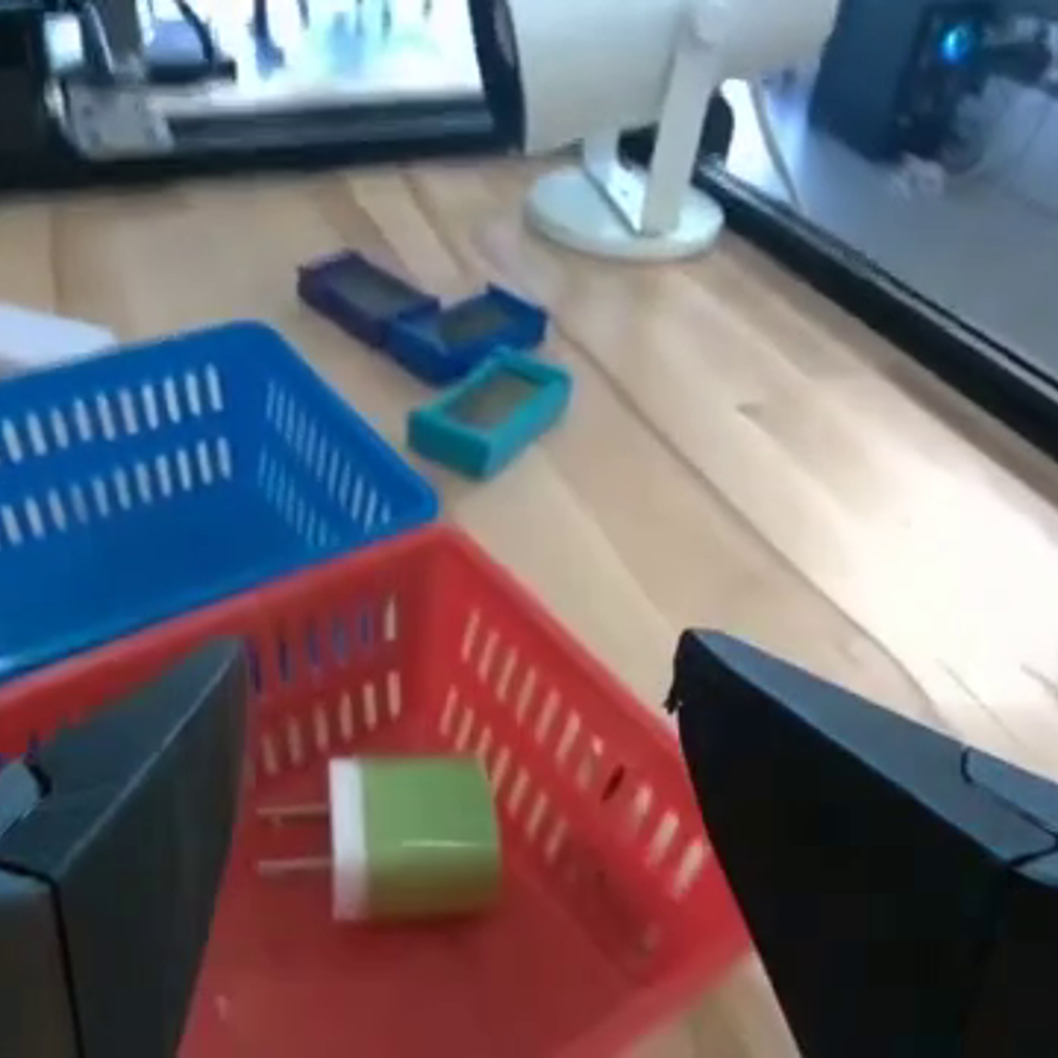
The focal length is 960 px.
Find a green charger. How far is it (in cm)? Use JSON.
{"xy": [412, 862], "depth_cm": 19.8}
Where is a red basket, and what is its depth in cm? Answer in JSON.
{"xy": [412, 659], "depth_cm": 24.6}
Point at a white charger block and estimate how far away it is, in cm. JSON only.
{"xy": [16, 339], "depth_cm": 38.2}
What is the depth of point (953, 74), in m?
2.990
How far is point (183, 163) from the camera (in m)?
0.555
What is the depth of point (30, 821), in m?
0.064
